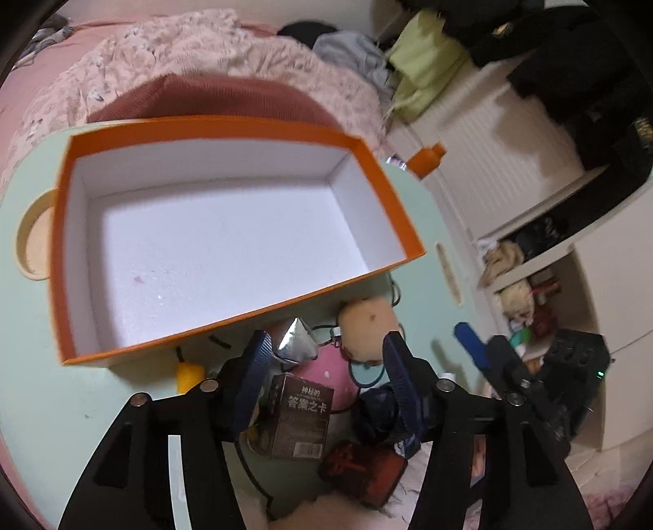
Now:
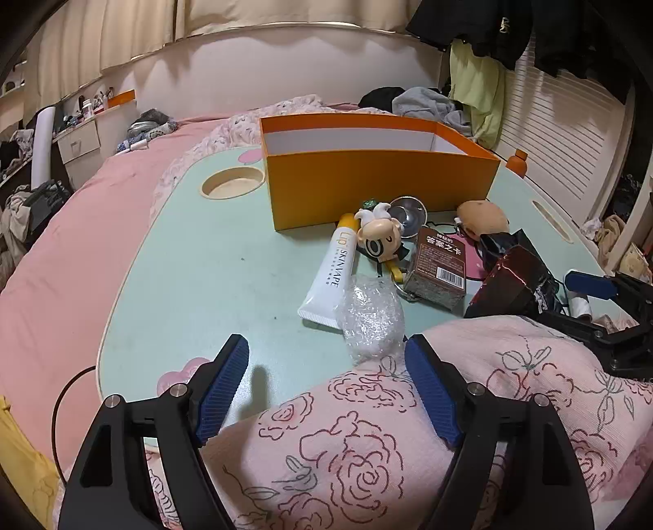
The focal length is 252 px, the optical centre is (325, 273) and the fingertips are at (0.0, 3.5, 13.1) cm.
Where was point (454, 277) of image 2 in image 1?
[312, 447]
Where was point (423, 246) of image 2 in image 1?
[284, 415]
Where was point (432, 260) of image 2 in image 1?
[291, 435]
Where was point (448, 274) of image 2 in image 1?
[306, 447]
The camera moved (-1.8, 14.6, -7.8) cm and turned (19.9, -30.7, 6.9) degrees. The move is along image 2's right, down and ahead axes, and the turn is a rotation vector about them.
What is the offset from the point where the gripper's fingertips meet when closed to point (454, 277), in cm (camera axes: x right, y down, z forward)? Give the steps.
Match in image 1: (312, 447)
Lens distortion: too large to triangulate
Depth by eye ≈ 15.0 cm
Right of the camera ≈ 8.5 cm
Down from the camera ≈ 0.2 cm
Offset = (right, down, depth) − fingertips = (8.5, 0.2, 15.0) − (0.0, 3.5, 13.1) = (8.5, -3.3, 1.9) cm
Would the fingertips close on that exact spot? no
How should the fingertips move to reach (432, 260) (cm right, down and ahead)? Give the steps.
Match in image 1: (291, 435)
Lens distortion: too large to triangulate
Depth by eye ≈ 15.7 cm
Right of the camera ≈ 7.2 cm
Down from the camera ≈ -0.9 cm
Offset = (right, down, depth) − fingertips = (7.2, -0.9, 15.7) − (0.0, 3.5, 13.1) = (7.2, -4.4, 2.6) cm
Would the fingertips close on that exact spot? no
